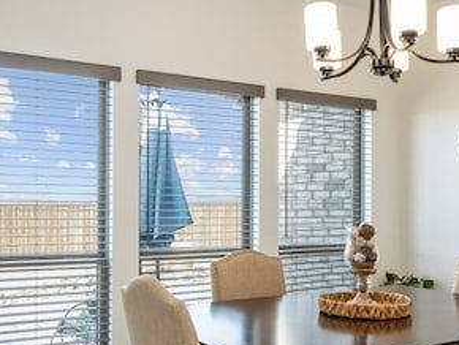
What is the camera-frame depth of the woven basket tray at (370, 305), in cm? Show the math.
Edge pixels: (318, 305), (412, 305)
Physical size parallel to the image plane ≈ 35.2 cm
Size in the image = 412 - 318 = 94 px
Focal length ≈ 590 px
Distance = focal length * physical size / size in the image = 590 * 35.2 / 94 = 220.9 cm
